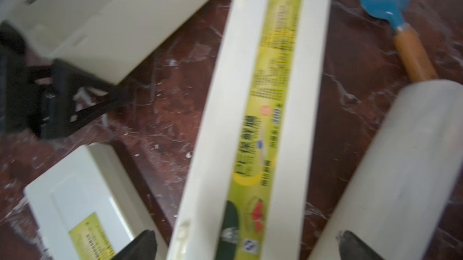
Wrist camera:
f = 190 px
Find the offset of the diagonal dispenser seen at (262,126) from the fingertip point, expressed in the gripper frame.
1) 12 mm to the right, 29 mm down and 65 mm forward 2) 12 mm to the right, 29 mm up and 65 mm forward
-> 2)
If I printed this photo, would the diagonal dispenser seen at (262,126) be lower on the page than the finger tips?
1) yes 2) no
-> 2)
